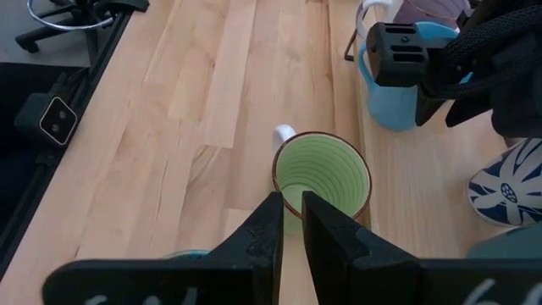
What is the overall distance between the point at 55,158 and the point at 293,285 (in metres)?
0.304

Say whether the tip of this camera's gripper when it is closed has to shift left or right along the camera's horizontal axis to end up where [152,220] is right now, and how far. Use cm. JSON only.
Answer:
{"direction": "left", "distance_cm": 13.9}

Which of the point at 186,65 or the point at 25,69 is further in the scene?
the point at 25,69

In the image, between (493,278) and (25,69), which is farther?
(25,69)

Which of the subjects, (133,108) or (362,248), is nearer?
(362,248)

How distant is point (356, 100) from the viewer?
1.390ft

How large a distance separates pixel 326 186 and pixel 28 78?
27.19 inches

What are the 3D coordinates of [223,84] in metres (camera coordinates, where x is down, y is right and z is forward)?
(-0.104, -0.068, 0.404)

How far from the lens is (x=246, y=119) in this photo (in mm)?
380

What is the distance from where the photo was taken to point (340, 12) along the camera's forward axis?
0.523 meters

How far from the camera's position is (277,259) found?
0.234 feet

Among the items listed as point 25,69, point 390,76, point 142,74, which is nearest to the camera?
point 390,76

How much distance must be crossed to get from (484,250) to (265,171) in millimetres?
242

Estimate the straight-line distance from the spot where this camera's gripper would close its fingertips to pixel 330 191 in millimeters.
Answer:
197

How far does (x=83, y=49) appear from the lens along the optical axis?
1421mm

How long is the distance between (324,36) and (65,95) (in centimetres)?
40.3

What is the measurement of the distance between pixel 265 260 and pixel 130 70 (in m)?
0.414

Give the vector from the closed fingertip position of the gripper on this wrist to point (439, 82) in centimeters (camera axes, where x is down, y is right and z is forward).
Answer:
(-7.4, 12.0, 10.0)

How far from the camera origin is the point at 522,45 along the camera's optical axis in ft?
0.557

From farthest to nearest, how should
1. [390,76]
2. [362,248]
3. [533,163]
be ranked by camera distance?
[533,163], [390,76], [362,248]

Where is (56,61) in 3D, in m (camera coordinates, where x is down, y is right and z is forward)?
(-0.471, -1.077, 1.371)

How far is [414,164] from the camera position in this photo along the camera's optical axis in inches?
12.91

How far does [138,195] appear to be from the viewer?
311 mm

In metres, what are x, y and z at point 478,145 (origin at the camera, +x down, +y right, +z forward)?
(-0.012, 0.273, 0.354)

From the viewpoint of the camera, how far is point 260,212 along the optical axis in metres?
0.085

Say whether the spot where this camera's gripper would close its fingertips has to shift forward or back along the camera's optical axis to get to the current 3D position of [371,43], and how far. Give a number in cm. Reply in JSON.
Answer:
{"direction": "forward", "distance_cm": 11.0}

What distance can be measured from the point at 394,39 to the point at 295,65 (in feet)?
0.814
